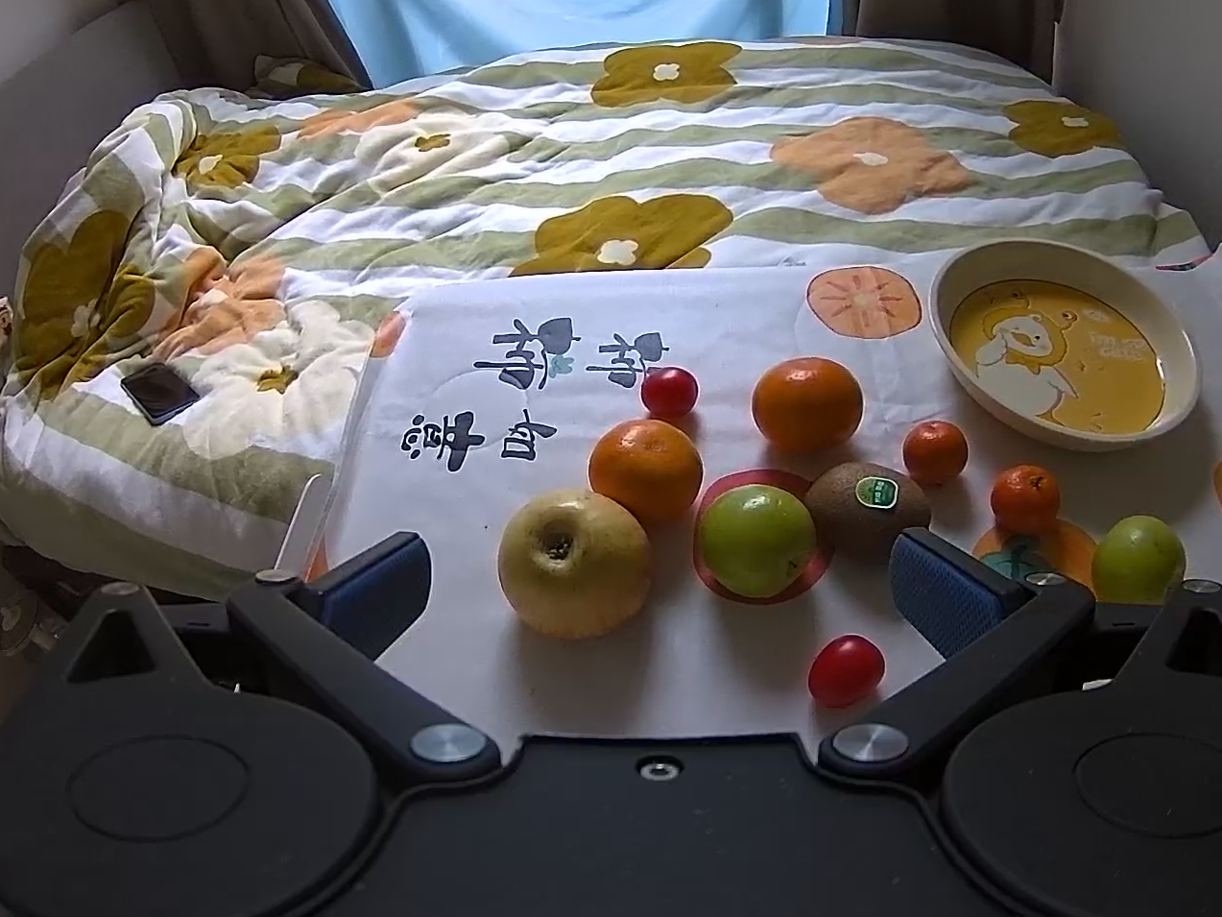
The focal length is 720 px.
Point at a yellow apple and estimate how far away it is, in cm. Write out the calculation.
Pixel: (573, 560)
Edge pixels: (497, 564), (650, 564)
Size in pixels = 650 − 497 = 153 px
Actual size ≈ 6.9 cm
Distance = focal length × actual size / size in pixels = 720 × 6.9 / 153 = 32.5 cm
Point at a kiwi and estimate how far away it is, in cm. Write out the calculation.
Pixel: (850, 525)
Edge pixels: (856, 553), (878, 465)
Size in pixels = √((878 − 856)² + (553 − 465)²) = 91 px
Actual size ≈ 4.5 cm
Distance = focal length × actual size / size in pixels = 720 × 4.5 / 91 = 35.6 cm
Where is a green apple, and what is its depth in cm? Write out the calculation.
Pixel: (754, 530)
Edge pixels: (715, 578), (796, 497)
Size in pixels = √((796 − 715)² + (578 − 497)²) = 115 px
Actual size ≈ 5.3 cm
Distance = focal length × actual size / size in pixels = 720 × 5.3 / 115 = 33.2 cm
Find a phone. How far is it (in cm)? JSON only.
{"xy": [156, 387], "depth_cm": 76.6}
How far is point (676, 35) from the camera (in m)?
1.591
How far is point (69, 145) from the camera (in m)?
0.982
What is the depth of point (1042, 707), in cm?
6.3
